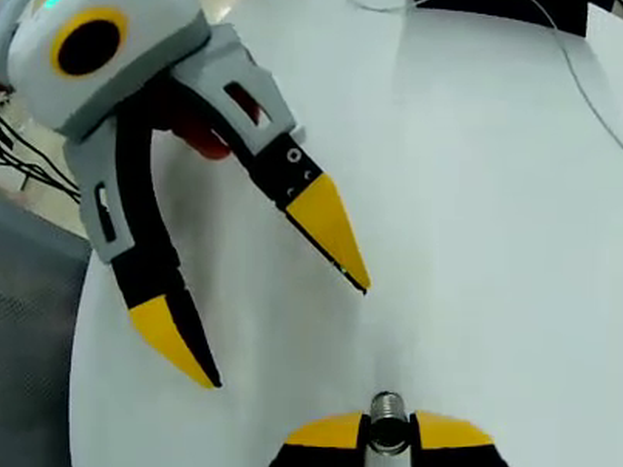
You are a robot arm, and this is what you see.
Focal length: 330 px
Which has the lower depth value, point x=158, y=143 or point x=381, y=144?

point x=381, y=144

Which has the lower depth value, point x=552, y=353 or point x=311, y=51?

point x=552, y=353

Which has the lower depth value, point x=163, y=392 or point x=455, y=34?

point x=163, y=392

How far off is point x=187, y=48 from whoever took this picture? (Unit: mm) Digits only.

109

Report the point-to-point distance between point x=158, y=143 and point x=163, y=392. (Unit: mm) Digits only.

190

